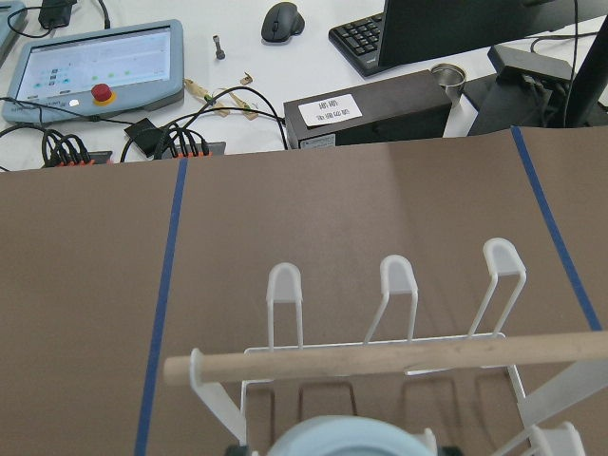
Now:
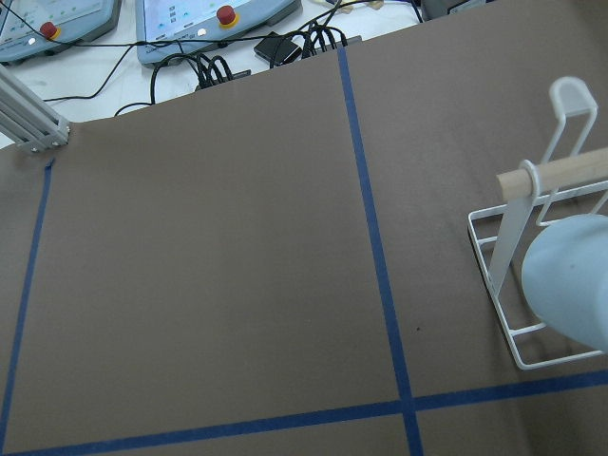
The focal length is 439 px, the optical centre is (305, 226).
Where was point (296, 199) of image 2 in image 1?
[90, 305]
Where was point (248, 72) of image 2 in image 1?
[109, 153]
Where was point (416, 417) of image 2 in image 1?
out of view
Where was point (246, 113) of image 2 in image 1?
[72, 202]
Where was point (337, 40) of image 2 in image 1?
[197, 142]
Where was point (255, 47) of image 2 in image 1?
[125, 130]
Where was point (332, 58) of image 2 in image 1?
[174, 166]
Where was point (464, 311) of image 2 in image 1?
out of view
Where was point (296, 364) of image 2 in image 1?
out of view
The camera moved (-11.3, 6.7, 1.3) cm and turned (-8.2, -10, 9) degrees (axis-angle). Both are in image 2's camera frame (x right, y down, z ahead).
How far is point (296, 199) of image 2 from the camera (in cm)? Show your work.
In image 1: (90, 305)
Lens distortion: small
With the camera's turn undone = (90, 305) rotated by (8.2, 10, -9) degrees = (190, 263)
Disparity in x = 190 - 296 = -106 px
Pixels from centre = 190 - 305 = -115 px
Depth = (focal length × move right - pixels from centre × move ahead) / disparity = (439 × (-11.3) - (-115) × 1.3) / (-106) = (-4960.7 - (-149.5)) / (-106) = -4811.2 / (-106) = 45.4 cm
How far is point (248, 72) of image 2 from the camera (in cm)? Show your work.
In image 1: (109, 153)
Lens distortion: small
With the camera's turn undone = (109, 153) rotated by (8.2, 10, -9) degrees = (177, 118)
Disparity in x = 177 - 248 = -71 px
Pixels from centre = 177 - 305 = -128 px
Depth = (focal length × move right - pixels from centre × move ahead) / disparity = (439 × (-11.3) - (-128) × 1.3) / (-71) = (-4960.7 - (-166.4)) / (-71) = -4794.3 / (-71) = 67.5 cm
